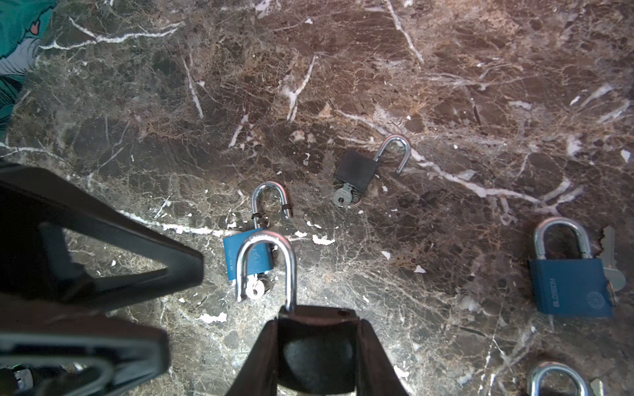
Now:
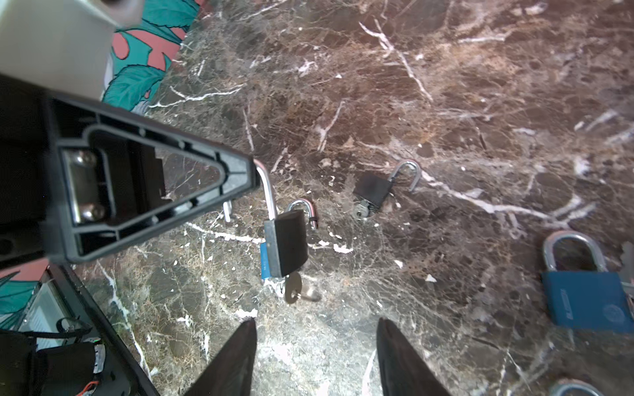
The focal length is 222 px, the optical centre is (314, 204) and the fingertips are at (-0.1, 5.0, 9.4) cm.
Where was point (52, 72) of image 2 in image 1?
out of view
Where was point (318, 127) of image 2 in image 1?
[286, 90]
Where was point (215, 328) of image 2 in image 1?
[176, 337]
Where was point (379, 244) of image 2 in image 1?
[364, 234]
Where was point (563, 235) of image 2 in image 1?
[554, 221]
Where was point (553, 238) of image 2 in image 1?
[544, 225]
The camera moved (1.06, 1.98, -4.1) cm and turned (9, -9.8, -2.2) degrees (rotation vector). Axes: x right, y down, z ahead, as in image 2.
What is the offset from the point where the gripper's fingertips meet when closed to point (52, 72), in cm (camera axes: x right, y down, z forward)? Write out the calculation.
In image 1: out of view, so can't triangulate
Depth by eye ≈ 10.0 cm
Right of the camera ≈ -11.8 cm
Down from the camera ≈ -5.6 cm
Offset = (right, down, depth) - fingertips = (-11.8, -5.6, 10.0) - (-0.1, 5.0, 9.4) = (-11.7, -10.6, 0.6) cm
Between the fingers? no
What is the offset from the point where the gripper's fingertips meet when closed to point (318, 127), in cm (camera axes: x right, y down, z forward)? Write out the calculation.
In image 1: (286, 90)
Lens distortion: small
Corrected for the turn = (286, 90) rotated by (-9, 9.8, 2.2) degrees = (328, 131)
Disparity in x = 328 - 318 = 10 px
Pixels from centre = 328 - 314 = 14 px
Depth = (focal length * move right - pixels from centre * move ahead) / disparity = (222 * 1.06 - 14 * (-4.1)) / 10 = (235.32 - (-57.4)) / 10 = 292.72 / 10 = 29.3 cm
Right of the camera ≈ 0.5 cm
Down from the camera ≈ -9.5 cm
Offset = (right, down, depth) - fingertips = (0.5, -9.5, 29.3) - (-0.1, 5.0, 9.4) = (0.6, -14.5, 19.9) cm
Between the fingers? no
